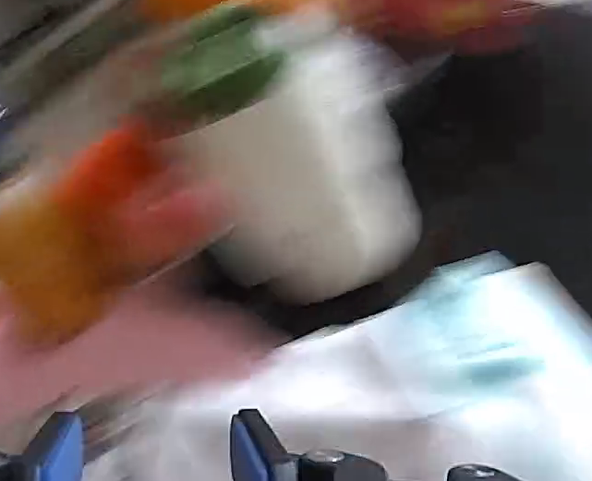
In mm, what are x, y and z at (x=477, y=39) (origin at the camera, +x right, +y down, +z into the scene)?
(120, -128, 419)

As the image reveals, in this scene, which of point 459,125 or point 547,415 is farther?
point 459,125

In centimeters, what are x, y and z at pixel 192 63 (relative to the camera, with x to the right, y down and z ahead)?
(-4.2, -7.5, 28.1)

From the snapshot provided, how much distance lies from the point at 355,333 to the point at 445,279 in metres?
0.043

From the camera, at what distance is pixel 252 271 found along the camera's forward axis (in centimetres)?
36.9

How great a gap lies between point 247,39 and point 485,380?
16.0 cm

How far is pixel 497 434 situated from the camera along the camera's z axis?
0.204 meters

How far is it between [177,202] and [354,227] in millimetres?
108

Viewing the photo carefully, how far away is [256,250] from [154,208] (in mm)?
73

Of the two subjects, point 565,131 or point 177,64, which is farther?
point 565,131

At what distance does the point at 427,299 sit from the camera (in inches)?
10.65

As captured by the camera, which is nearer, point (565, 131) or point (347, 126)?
point (347, 126)

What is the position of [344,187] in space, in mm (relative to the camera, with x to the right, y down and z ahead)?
(22, -23, 306)

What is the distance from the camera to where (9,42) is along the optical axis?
206.9 cm

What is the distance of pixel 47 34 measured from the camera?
198.3 centimetres

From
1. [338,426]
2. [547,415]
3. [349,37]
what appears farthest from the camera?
[349,37]

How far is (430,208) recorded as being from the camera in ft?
1.202

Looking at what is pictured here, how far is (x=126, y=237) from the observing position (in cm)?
38.5

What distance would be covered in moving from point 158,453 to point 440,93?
0.975 feet

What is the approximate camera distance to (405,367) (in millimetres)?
249

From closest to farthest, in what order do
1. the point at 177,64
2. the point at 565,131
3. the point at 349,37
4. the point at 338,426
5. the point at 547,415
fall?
the point at 547,415 → the point at 338,426 → the point at 177,64 → the point at 565,131 → the point at 349,37

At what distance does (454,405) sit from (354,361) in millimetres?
51

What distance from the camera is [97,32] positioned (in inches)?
84.22
